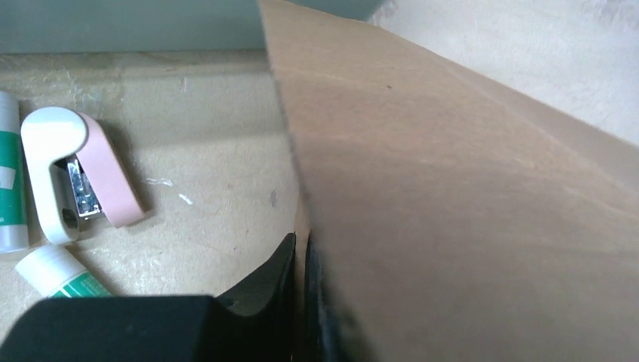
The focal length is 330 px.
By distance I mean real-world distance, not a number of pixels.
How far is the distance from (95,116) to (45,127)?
1.36 inches

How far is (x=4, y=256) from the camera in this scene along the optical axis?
16.6cm

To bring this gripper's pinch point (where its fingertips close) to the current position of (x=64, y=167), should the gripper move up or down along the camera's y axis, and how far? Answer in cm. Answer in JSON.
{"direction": "up", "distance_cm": 3.2}

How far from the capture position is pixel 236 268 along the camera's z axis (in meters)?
0.198

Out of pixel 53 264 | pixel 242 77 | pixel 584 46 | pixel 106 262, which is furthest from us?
pixel 584 46

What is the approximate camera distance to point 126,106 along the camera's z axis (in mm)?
194

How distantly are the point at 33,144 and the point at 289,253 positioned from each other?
5.45 inches

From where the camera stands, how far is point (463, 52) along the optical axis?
284mm

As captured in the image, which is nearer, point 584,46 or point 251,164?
point 251,164

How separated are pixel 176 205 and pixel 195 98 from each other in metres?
0.069

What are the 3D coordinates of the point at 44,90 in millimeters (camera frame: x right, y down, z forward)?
(-159, -52, 183)

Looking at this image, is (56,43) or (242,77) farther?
(242,77)

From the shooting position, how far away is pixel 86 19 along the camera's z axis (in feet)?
0.501

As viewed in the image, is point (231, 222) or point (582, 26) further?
point (582, 26)

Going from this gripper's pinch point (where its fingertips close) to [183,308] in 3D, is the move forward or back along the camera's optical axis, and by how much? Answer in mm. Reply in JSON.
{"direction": "back", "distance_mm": 114}

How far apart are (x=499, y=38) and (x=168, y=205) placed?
316mm

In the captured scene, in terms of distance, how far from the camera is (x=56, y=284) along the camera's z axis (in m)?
0.154

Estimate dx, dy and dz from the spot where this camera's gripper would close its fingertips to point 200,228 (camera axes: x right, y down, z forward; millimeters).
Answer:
(-67, 3, 47)

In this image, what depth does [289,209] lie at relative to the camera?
214mm

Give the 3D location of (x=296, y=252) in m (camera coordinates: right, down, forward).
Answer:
(-0.010, 0.026, 0.121)

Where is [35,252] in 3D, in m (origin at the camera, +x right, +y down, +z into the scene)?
(-0.138, 0.033, 0.154)

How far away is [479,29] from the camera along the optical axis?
295 millimetres

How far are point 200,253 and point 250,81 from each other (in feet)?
0.384

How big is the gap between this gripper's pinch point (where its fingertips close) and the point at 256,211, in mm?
69

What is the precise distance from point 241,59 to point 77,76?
96 millimetres

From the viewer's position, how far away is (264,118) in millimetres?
219

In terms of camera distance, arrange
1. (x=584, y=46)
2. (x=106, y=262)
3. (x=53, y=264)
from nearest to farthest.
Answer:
(x=53, y=264), (x=106, y=262), (x=584, y=46)
